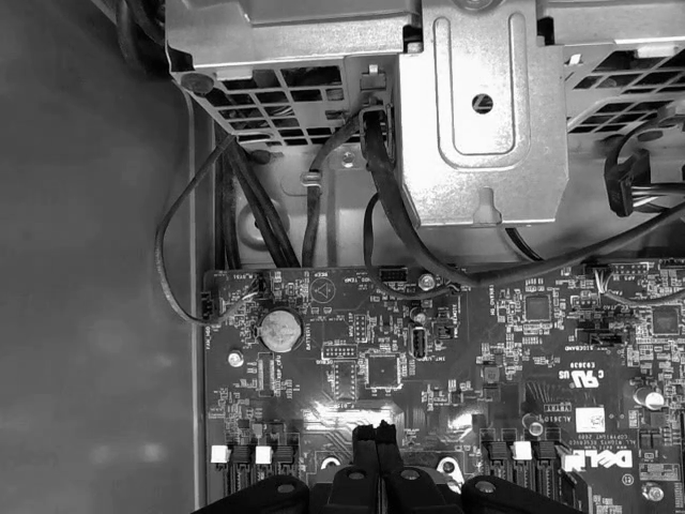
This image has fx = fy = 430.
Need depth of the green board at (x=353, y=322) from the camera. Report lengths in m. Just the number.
0.206
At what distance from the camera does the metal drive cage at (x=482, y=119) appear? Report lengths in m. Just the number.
0.124
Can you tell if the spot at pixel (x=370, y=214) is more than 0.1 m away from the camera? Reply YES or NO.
YES
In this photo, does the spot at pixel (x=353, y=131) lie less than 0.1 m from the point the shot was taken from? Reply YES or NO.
NO
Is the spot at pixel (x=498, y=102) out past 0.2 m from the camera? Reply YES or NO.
NO
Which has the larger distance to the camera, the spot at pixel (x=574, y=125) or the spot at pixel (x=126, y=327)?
spot at pixel (x=574, y=125)
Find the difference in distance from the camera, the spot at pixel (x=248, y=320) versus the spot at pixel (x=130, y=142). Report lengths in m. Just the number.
0.052
